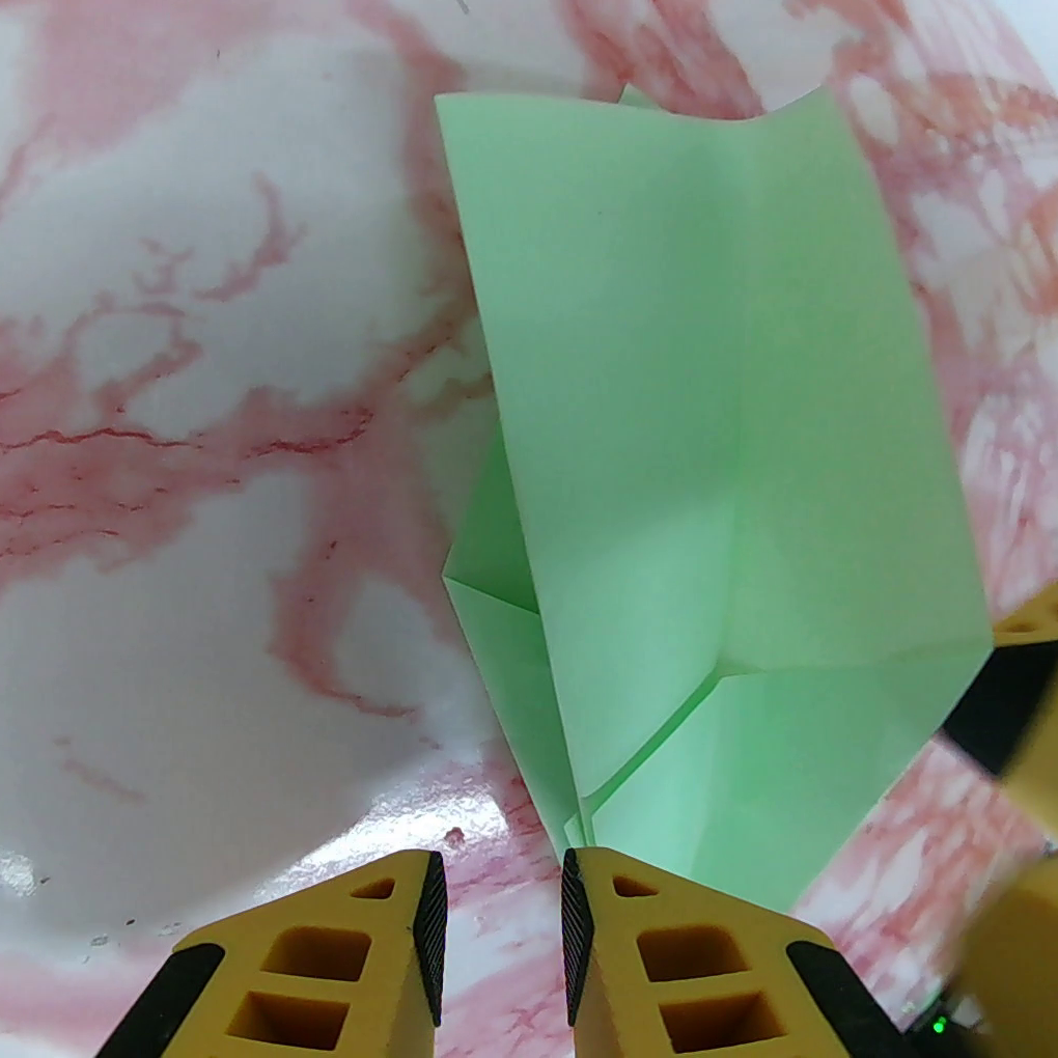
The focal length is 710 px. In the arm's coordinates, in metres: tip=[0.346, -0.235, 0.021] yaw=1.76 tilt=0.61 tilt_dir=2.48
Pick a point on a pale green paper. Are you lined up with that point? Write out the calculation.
Pale green paper: at (747, 568)
Spot straight below the gripper: (413, 806)
Offset right in the picture ≈ 0.070 m
Offset up in the picture ≈ 0.035 m
Picture right, in the arm's axes = (cos(yaw), sin(yaw)) = (cos(1.76), sin(1.76)) = (-0.188, 0.982)
Picture up, in the arm's axes = (-sin(yaw), cos(yaw)) = (-0.982, -0.188)
Move = offset right · picture right + offset up · picture up = 0.070 · (-0.188, 0.982) + 0.035 · (-0.982, -0.188) = (-0.048, 0.062) m
Target = tip + move = (0.346, -0.235) + (-0.048, 0.062) = (0.298, -0.173) m
Length of the move = √((-0.048)² + 0.062²) = 0.078 m
Lined up (within 0.02 m)? 0.078 ≥ 0.02, so no
